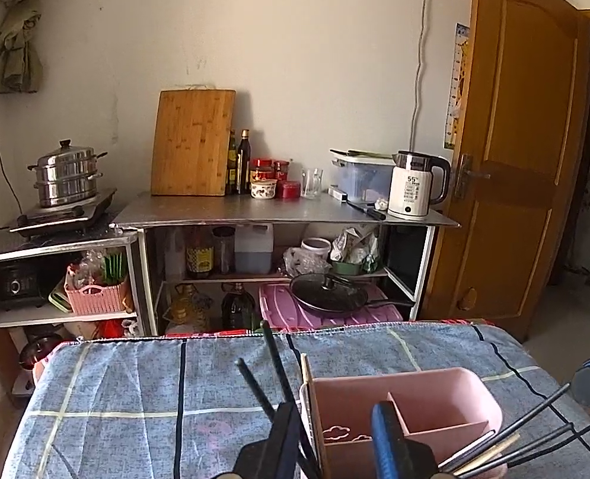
> what's the real distance the pink divided holder at (x=351, y=474) to the blue checked table at (x=114, y=433)
(in feet)
0.9 ft
> Tell me how far into the scene pixel (x=551, y=169) sits, measured from the camera. (in feet)
4.6 ft
> Find the distance between the pink divided holder at (x=351, y=474) and the camera. (in feet)
0.7 ft
